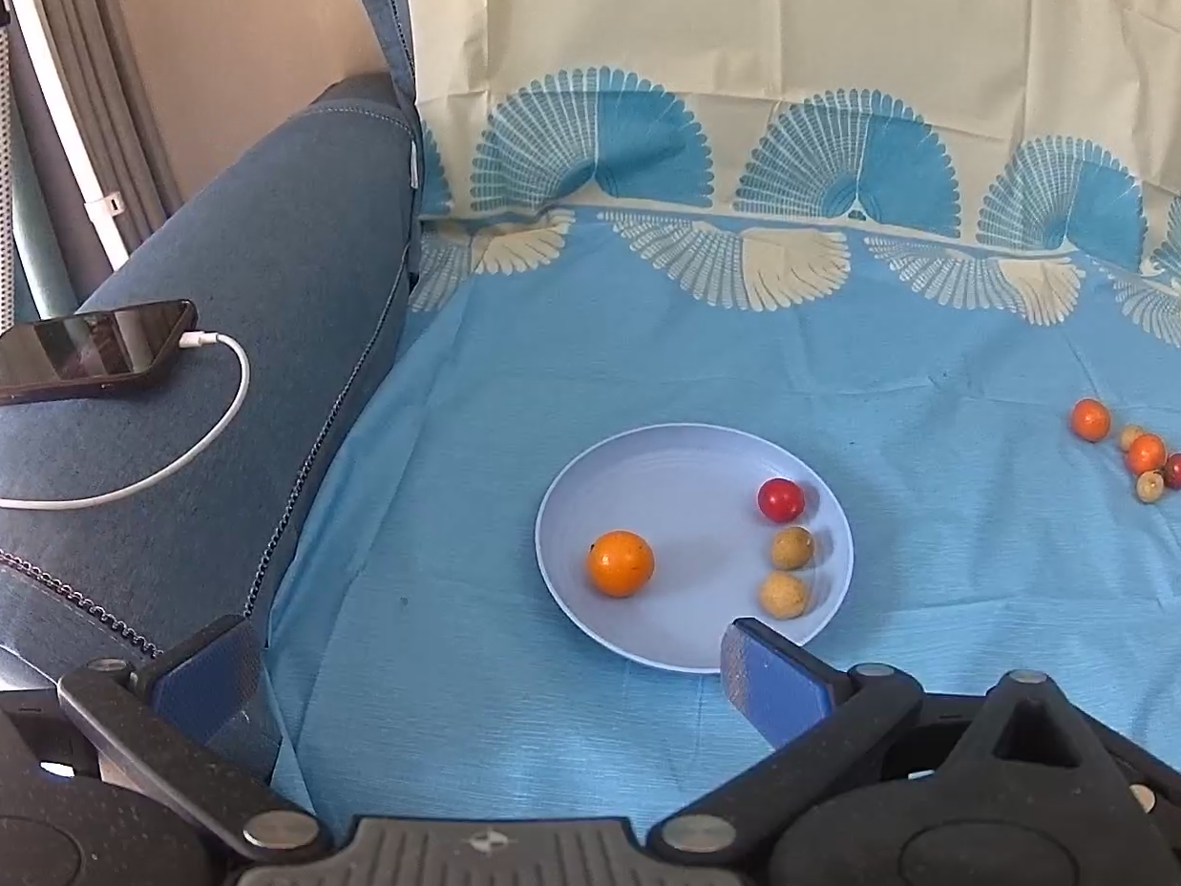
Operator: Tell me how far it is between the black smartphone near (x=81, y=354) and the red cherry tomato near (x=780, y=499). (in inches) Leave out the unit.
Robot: 16.6
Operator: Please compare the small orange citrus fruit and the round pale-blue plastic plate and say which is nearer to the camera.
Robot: small orange citrus fruit
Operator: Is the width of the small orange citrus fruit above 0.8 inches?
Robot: yes
